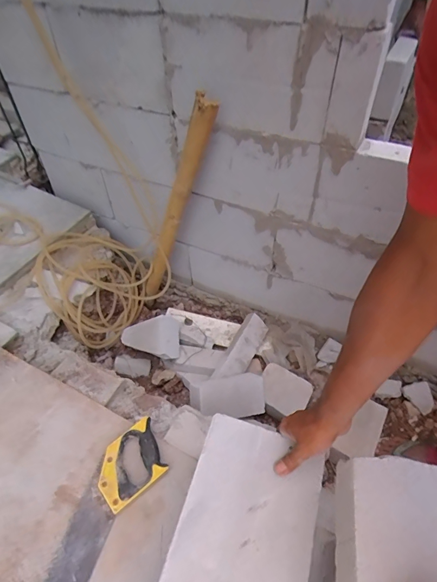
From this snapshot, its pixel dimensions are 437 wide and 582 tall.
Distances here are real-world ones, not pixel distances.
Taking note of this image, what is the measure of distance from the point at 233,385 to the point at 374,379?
0.517 meters

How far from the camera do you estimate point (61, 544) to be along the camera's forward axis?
1.968 ft

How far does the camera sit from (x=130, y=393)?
0.824 m

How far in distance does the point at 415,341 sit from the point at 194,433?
19.52 inches

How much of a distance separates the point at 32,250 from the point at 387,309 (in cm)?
93.3

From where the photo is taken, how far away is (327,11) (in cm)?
58.6

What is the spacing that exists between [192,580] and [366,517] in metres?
0.245

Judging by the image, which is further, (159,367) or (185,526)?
(159,367)

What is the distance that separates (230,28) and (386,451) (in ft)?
3.419

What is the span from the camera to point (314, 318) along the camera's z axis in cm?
110.3

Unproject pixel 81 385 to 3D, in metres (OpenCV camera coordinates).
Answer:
(-0.300, 0.207, 0.787)

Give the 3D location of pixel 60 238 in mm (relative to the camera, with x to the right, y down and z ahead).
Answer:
(-458, -154, 1043)

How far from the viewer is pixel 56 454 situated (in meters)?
0.689

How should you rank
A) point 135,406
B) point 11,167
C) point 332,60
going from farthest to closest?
point 11,167
point 135,406
point 332,60

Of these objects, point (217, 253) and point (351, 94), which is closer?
point (351, 94)

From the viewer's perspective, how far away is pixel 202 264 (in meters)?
1.130

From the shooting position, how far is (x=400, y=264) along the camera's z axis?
0.392 meters

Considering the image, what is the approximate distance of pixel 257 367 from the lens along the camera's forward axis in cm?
110.1

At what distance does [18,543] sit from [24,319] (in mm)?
489

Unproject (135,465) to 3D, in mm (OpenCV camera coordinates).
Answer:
(-159, 333, 686)

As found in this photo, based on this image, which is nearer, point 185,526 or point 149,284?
point 185,526

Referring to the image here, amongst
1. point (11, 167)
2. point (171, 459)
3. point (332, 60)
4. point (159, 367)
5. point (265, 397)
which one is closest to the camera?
point (332, 60)

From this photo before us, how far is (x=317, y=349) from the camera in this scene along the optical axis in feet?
3.697
